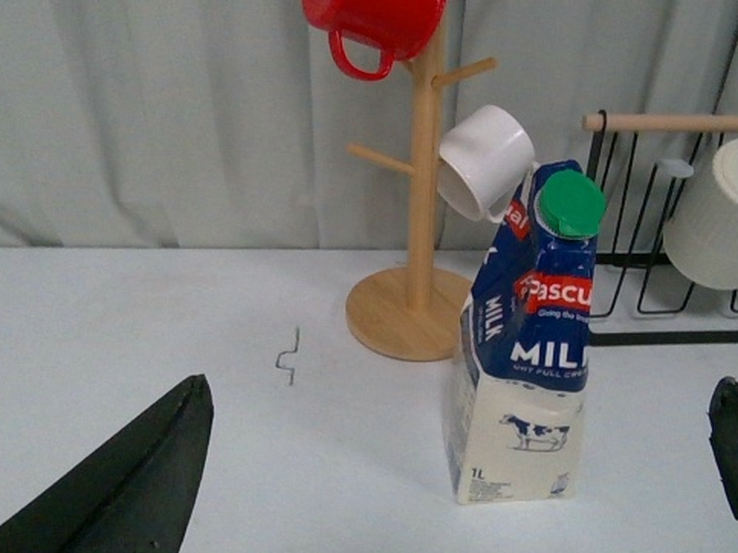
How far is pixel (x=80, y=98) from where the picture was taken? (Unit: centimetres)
That's 51.7 centimetres.

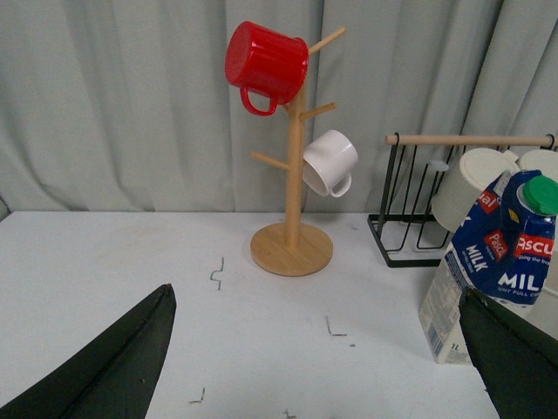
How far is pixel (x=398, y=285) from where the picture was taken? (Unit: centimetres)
That's 48.2 centimetres.

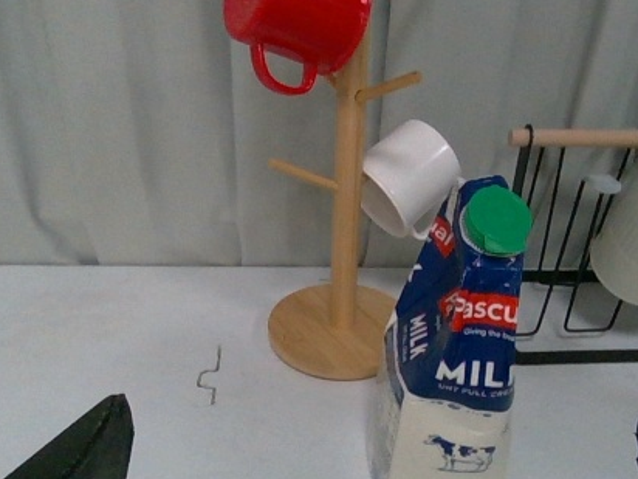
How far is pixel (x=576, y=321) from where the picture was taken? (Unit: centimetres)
That's 54.9 centimetres.

